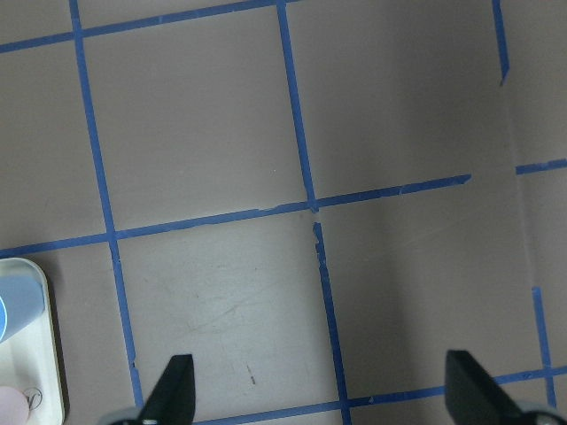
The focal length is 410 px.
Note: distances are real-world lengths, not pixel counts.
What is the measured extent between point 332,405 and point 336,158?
0.29 meters

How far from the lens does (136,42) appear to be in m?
0.47

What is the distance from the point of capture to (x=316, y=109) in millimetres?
472

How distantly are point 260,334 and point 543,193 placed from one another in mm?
365

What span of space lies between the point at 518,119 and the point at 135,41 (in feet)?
1.48

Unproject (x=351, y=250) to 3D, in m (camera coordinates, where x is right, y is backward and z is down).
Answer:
(0.074, -0.476, 0.044)

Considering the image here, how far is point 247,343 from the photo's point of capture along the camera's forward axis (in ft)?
1.58

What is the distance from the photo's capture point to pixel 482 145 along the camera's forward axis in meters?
0.47

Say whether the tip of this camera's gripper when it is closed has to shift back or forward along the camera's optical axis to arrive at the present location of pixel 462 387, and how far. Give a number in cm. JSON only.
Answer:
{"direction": "back", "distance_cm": 2.8}

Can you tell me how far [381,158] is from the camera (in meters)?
0.47

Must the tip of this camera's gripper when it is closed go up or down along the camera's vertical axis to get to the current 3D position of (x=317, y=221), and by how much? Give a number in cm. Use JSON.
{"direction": "up", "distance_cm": 4.7}

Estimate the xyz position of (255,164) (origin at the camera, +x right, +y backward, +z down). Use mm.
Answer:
(-37, -475, -55)

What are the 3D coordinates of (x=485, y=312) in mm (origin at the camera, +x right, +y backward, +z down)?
(230, -474, 116)

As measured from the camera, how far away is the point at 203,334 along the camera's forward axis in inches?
18.97

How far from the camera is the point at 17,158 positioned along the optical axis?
48.0 centimetres

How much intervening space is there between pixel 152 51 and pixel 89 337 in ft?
1.13

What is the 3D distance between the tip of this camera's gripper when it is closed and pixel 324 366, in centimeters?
34.4

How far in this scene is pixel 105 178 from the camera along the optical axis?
0.48 metres

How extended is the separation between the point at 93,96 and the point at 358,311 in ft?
1.30

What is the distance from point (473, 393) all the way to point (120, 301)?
1.451 ft

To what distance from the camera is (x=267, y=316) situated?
480 mm

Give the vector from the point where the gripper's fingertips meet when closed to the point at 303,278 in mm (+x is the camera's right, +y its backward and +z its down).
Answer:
(7, -317, 19)
